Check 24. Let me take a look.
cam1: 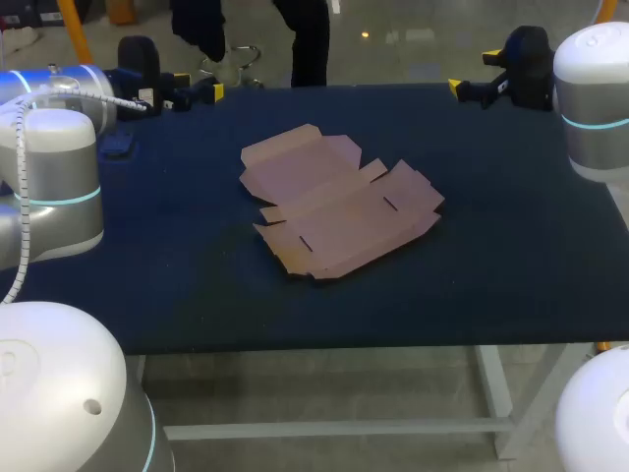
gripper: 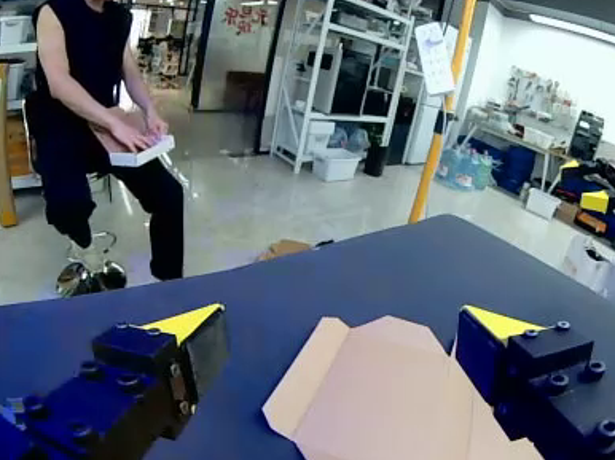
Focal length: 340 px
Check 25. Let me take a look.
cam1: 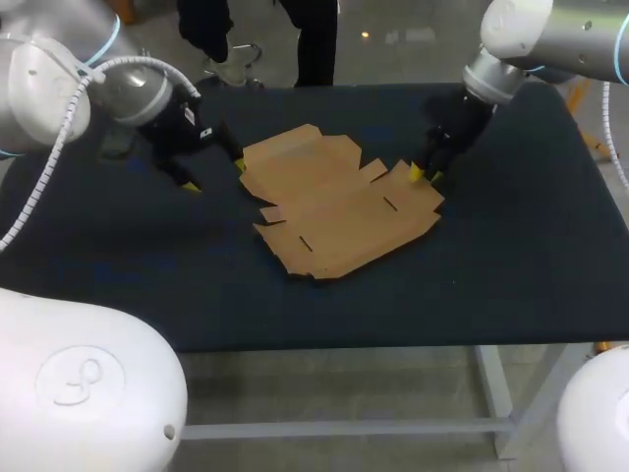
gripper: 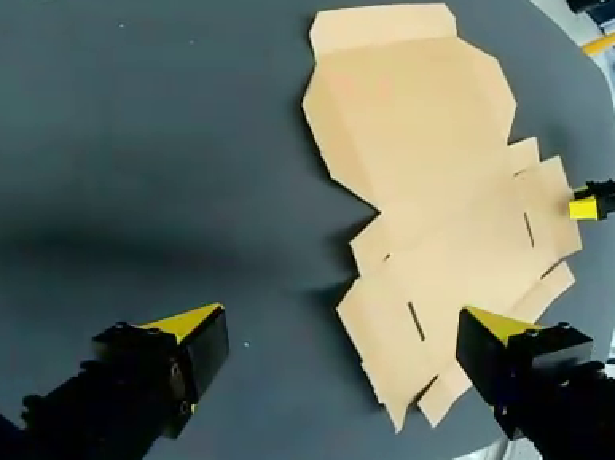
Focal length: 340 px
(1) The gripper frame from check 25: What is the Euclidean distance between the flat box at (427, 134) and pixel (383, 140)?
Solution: 0.05 m
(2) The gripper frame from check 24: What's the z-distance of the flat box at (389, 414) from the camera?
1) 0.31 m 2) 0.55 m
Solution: 1
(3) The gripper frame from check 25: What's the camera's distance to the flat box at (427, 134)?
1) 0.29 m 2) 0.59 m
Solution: 1
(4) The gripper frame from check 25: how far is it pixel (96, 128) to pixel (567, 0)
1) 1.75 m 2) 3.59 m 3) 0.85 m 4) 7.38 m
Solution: 2
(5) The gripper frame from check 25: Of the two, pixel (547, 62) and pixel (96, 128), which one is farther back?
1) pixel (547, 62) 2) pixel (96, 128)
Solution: 1
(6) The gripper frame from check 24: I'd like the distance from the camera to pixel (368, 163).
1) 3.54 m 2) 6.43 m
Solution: 1
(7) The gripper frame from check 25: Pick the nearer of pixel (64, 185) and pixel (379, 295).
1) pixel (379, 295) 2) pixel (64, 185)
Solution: 2
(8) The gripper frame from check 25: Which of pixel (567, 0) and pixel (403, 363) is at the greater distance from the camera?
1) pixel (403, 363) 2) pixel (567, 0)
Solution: 2
